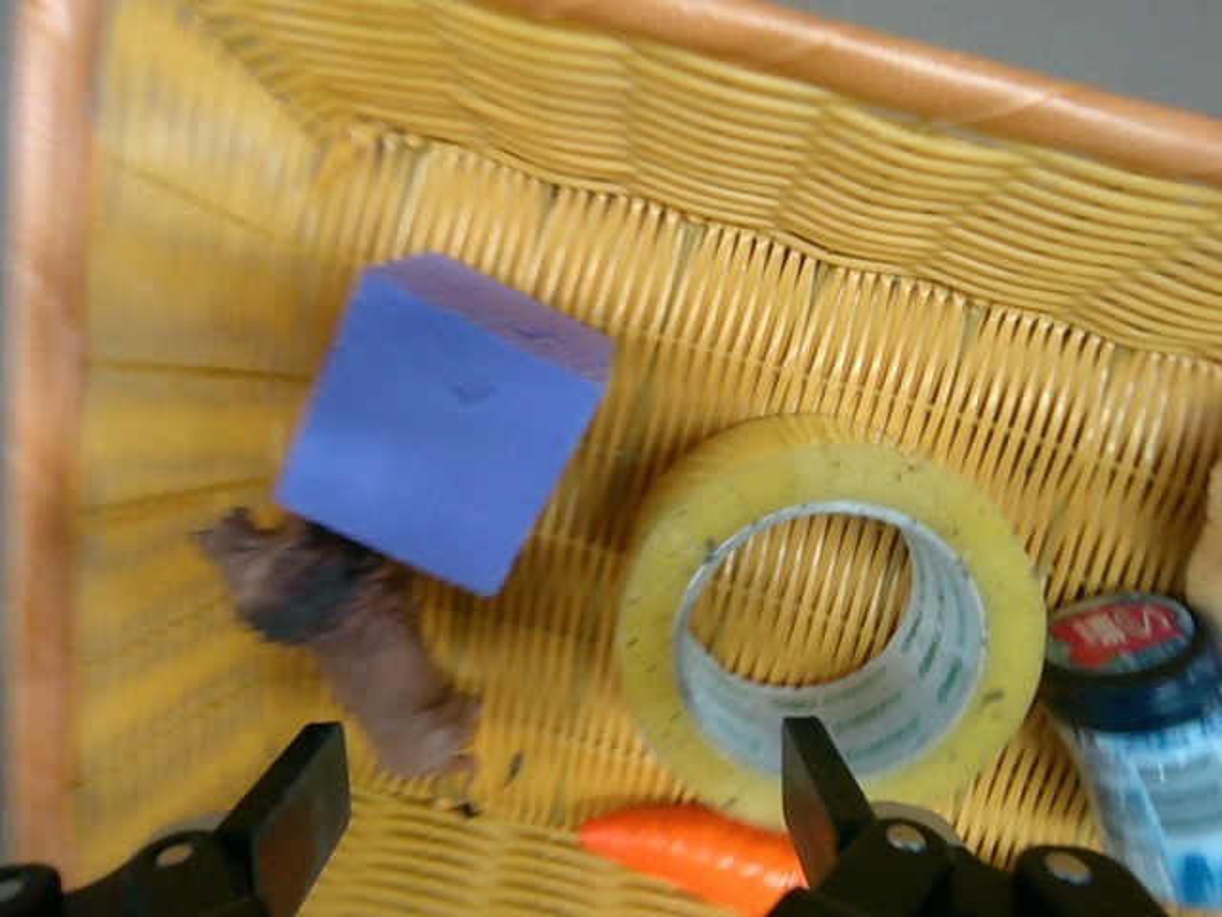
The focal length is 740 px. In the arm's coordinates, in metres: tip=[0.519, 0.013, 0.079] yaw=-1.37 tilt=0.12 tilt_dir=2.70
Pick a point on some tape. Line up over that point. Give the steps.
Tape: pixel (831, 612)
Where the gripper would land: (597, 594)
Offset right in the picture ≈ 0.075 m
Offset up in the picture ≈ -0.006 m
Picture right, in the arm's axes = (cos(yaw), sin(yaw)) = (cos(-1.37), sin(-1.37)) = (0.199, -0.980)
Picture up, in the arm's axes = (-sin(yaw), cos(yaw)) = (0.980, 0.199)
Move = offset right · picture right + offset up · picture up = 0.075 · (0.199, -0.980) + (-0.006) · (0.980, 0.199) = (0.009, -0.075) m
Target = tip + move = (0.519, 0.013) + (0.009, -0.075) = (0.528, -0.062) m
Distance to move = √(0.009² + (-0.075)²) = 0.076 m
Already lined up (within 0.02 m)? 0.076 ≥ 0.02, so no
